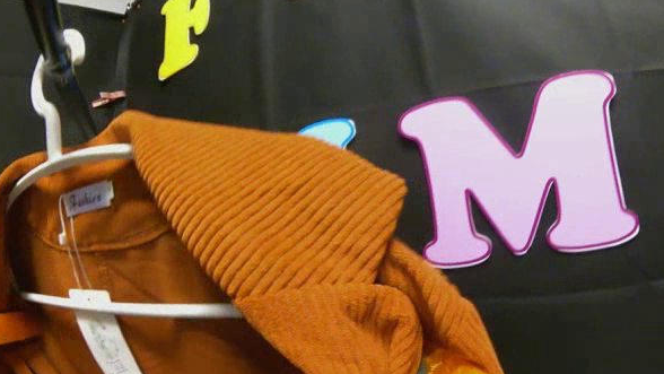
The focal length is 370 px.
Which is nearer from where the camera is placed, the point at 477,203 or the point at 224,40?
the point at 477,203

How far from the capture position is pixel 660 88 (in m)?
0.328

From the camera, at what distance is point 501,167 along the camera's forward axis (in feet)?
1.509

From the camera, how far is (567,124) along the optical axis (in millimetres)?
407

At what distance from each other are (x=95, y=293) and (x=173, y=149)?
0.118 m

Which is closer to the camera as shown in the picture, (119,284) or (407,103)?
(119,284)

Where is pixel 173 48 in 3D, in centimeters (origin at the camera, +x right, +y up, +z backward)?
(-43.7, 40.6, -82.8)

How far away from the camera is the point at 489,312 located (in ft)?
1.581

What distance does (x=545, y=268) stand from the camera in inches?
17.14

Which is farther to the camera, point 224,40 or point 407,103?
point 224,40

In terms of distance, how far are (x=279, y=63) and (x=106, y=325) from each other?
60.9 cm

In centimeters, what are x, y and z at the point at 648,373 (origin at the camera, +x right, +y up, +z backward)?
(49.6, -36.4, -33.5)

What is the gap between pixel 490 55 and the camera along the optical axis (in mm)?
463

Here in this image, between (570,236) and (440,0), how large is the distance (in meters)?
0.465

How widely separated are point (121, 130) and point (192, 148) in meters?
0.052

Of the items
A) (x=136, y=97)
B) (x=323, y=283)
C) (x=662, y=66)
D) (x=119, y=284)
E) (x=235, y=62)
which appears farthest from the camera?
(x=136, y=97)

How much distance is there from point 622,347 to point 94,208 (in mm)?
662

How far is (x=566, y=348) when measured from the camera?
1.369ft

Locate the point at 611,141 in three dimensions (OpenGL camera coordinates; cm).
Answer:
(37.2, 6.8, -37.5)

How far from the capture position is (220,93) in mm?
738

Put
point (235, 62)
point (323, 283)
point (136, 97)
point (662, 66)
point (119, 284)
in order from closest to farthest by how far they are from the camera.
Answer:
point (323, 283), point (119, 284), point (662, 66), point (235, 62), point (136, 97)

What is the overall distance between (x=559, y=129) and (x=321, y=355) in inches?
18.39

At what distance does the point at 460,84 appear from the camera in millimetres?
489
